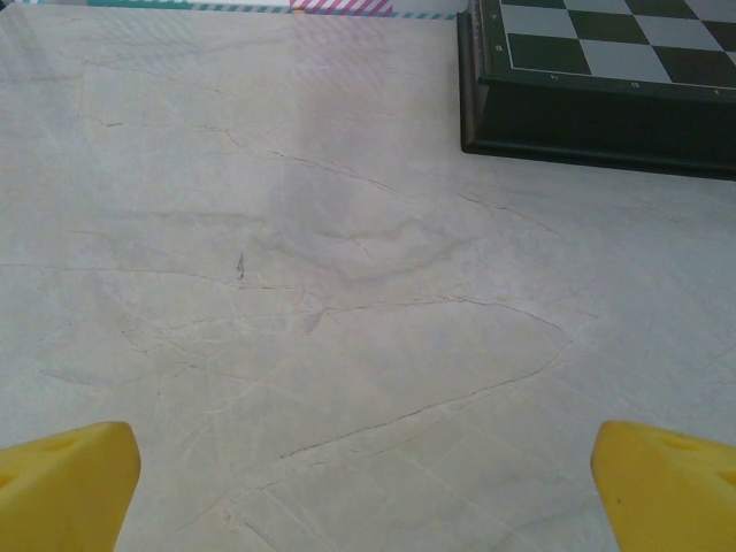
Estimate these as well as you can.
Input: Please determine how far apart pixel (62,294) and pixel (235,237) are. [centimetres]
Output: 7.3 cm.
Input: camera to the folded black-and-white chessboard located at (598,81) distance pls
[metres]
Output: 0.222 m.
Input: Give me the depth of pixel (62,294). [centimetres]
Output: 18.2 cm.
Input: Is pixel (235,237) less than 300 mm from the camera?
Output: Yep.
